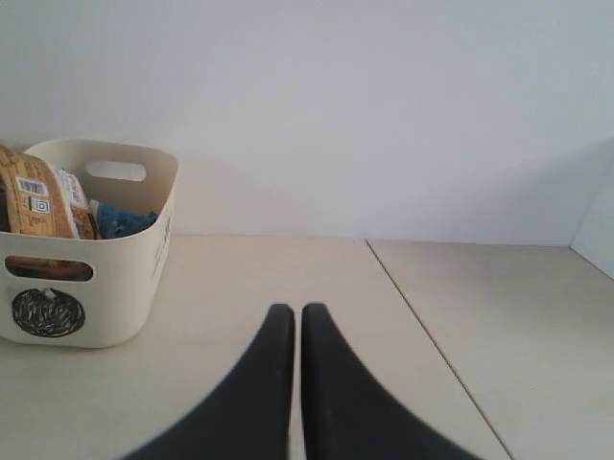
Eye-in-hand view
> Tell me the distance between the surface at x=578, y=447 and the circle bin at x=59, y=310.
21.4 inches.
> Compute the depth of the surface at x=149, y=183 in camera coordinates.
25.4 inches.
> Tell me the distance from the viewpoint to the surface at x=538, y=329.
26.2 inches.
